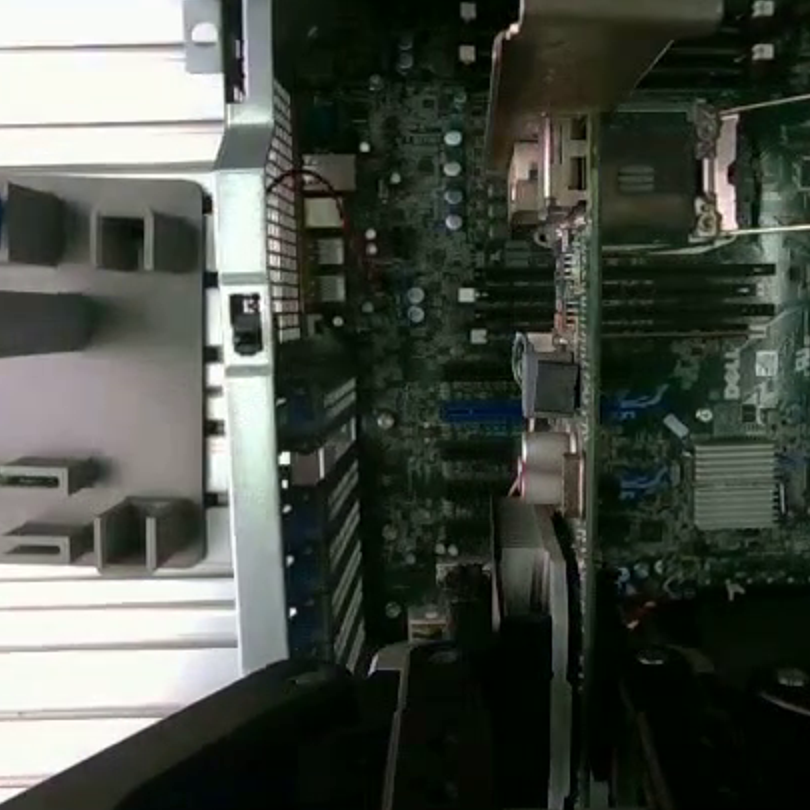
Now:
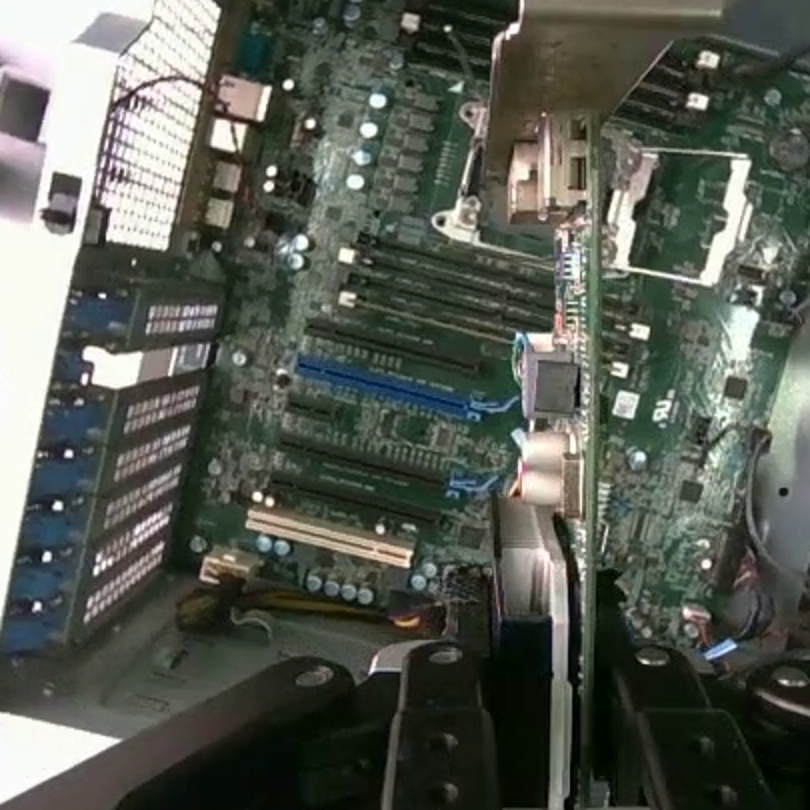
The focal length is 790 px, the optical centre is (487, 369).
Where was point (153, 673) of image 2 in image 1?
hidden
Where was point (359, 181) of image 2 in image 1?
[456, 220]
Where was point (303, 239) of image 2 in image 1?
[417, 291]
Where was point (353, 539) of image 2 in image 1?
hidden
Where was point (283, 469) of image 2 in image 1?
[454, 516]
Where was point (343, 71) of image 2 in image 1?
[409, 119]
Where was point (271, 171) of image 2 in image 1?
[370, 234]
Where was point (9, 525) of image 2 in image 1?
[276, 642]
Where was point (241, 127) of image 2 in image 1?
[337, 200]
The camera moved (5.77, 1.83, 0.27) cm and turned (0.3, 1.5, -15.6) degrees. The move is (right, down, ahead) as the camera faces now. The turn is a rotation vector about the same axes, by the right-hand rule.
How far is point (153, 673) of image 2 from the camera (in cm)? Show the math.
In image 1: hidden, so can't triangulate
Estimated depth ≈ 31.3 cm
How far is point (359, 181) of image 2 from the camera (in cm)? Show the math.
In image 1: (456, 220)
Lens distortion: small
Without the rotation = (456, 220) rotated by (-0.3, -1.5, 15.6) degrees = (476, 218)
Parallax in x = 476 - 359 = 117 px
Pixels from centre = 476 - 487 = -11 px
Depth = (focal length × move right - pixels from centre × move ahead) / parallax = (790 × 5.77 - (-11) × 0.27) / 117 = (4558.3 - (-2.97)) / 117 = 4561.27 / 117 = 39.0 cm
